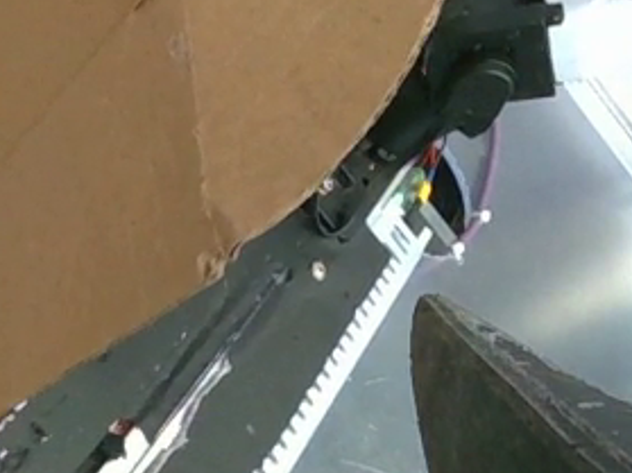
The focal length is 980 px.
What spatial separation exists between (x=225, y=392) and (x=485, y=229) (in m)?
0.284

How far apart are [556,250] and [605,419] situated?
68.4 cm

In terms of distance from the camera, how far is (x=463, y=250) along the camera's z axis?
679mm

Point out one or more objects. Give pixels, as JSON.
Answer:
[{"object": "panel", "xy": [53, 46]}]

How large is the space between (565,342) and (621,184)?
20.6 cm

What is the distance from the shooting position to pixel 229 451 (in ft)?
1.594

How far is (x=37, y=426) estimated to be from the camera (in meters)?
0.419

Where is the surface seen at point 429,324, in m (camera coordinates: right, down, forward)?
(0.015, 0.012, 0.139)

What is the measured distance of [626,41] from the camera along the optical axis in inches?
21.38

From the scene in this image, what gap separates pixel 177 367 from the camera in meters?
0.483

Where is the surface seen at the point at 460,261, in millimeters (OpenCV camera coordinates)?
(93, 16, 676)

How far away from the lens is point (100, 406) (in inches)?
17.56

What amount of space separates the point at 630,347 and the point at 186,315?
1.386 feet

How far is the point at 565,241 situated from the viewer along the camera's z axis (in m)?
0.780

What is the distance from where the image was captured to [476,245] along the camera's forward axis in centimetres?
69.9
